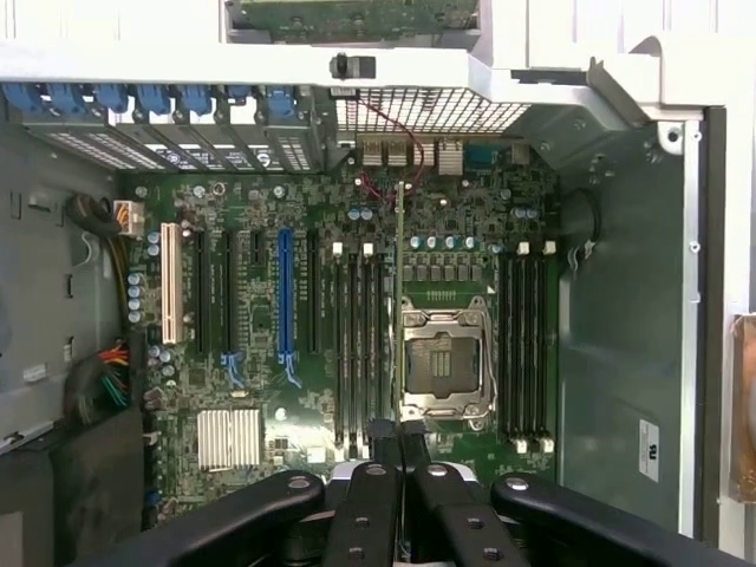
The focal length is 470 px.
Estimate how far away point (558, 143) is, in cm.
27.3
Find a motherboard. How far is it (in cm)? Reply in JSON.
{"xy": [308, 307], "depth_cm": 33.9}
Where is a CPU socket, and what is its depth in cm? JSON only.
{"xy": [450, 384], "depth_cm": 35.1}
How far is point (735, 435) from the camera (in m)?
0.383
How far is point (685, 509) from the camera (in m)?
0.212
